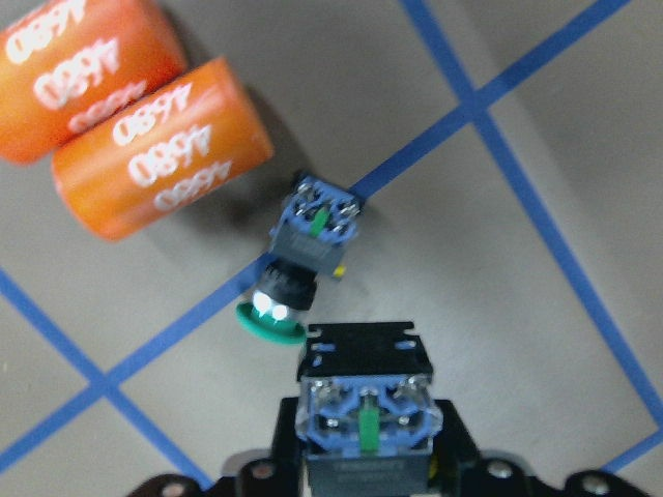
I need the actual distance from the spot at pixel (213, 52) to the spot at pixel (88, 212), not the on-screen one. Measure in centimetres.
9.6 centimetres.
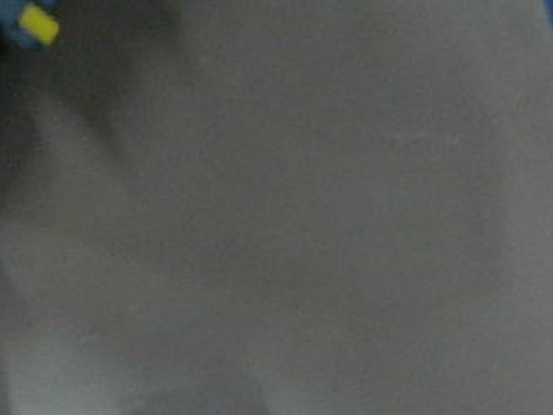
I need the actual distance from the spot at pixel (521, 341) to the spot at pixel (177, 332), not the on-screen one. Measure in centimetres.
7.5 centimetres.
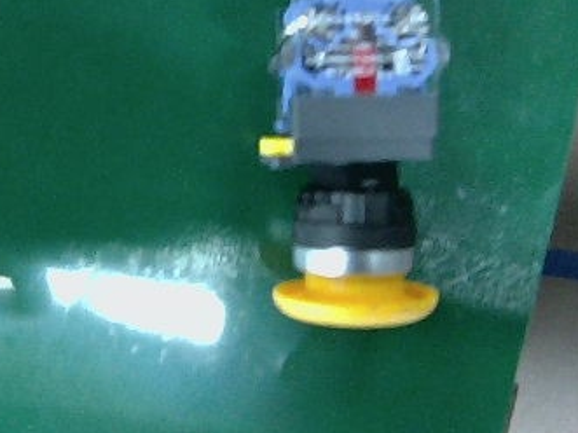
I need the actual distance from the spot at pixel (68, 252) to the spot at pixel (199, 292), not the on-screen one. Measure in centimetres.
3.5 centimetres.
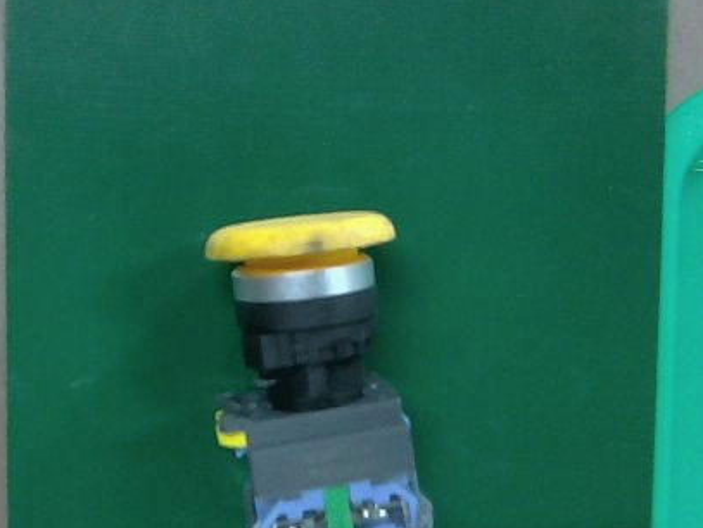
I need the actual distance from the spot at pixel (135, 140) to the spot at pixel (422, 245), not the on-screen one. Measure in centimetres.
6.6 centimetres.
